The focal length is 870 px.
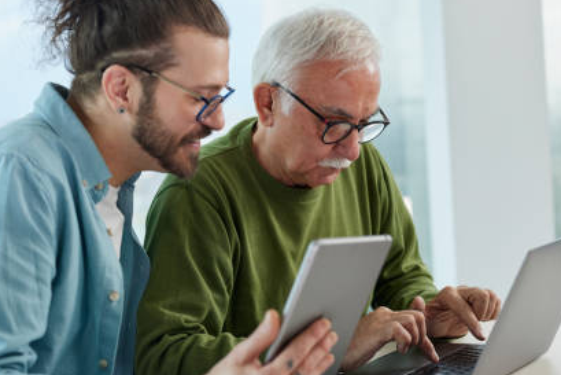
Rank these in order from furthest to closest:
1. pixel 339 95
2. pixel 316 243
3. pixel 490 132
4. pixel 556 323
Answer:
pixel 490 132 > pixel 339 95 > pixel 556 323 > pixel 316 243

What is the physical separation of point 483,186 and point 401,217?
137 centimetres

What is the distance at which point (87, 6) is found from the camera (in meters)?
1.55

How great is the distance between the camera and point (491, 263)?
346 centimetres

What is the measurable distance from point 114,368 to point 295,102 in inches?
26.6

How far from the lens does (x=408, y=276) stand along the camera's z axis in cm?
206

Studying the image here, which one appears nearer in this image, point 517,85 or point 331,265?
point 331,265

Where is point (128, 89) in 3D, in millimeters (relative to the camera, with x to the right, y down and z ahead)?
(-262, -167, 1501)

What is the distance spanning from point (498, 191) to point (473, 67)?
1.64 feet

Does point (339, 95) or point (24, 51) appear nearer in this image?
point (339, 95)

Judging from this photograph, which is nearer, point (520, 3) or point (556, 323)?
point (556, 323)

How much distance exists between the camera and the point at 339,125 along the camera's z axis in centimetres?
184

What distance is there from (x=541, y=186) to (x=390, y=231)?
1.54m

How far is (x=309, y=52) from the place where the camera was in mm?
1833

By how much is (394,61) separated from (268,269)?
2.23 metres

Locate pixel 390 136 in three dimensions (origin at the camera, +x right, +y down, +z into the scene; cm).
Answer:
(49, -23, 391)

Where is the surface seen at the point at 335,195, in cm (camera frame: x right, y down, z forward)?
(13, 2, 205)

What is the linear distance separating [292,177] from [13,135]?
72 centimetres

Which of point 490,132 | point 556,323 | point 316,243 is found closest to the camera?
point 316,243

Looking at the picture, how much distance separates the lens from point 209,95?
5.02 feet

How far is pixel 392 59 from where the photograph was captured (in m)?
3.89

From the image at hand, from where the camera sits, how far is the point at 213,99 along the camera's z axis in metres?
1.53

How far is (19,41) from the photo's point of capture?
3.76 meters
